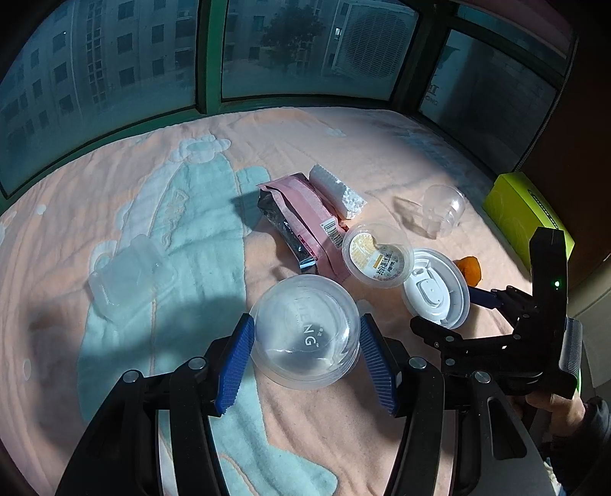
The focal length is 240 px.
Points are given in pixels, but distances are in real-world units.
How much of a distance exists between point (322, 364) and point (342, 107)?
610 mm

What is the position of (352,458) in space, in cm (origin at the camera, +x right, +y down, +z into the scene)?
(3.6, 15.2, 12.9)

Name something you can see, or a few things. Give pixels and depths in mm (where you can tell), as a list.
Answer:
- pink blanket [344, 153]: 362 mm
- clear round plastic bowl [306, 330]
- white foam block [336, 191]: 224 mm
- pink wrapper [306, 219]: 220 mm
- white round lid [435, 294]: 211 mm
- orange scrap [470, 269]: 235 mm

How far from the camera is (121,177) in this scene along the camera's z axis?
10.10 inches

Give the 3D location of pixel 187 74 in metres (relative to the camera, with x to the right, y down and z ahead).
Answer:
(-0.236, -0.373, 0.316)

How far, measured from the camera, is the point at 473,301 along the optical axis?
8.25 inches

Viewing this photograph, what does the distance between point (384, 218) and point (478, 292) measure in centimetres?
14.8

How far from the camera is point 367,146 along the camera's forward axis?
0.40 meters

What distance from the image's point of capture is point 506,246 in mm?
311

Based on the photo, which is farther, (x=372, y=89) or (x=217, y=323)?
(x=372, y=89)

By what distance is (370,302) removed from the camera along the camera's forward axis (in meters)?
0.21

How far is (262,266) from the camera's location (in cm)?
21.5

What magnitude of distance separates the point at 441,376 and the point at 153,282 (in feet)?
0.73

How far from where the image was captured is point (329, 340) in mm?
130

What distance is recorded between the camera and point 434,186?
0.886 feet

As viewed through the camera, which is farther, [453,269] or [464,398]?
[453,269]

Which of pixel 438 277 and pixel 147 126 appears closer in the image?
pixel 438 277

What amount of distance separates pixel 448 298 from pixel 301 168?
0.25m
